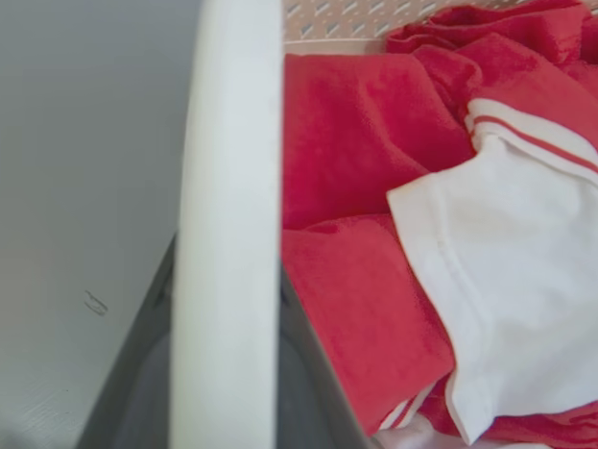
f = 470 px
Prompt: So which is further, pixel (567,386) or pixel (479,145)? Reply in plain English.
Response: I'd go with pixel (567,386).

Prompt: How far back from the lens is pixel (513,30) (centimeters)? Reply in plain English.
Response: Its depth is about 22.7 cm.

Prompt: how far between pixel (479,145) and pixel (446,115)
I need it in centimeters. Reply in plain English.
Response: Approximately 1.8 cm.

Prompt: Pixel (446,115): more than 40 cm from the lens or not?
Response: No

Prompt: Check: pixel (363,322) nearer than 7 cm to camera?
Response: No

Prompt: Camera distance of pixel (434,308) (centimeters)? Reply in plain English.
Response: About 18.7 cm.

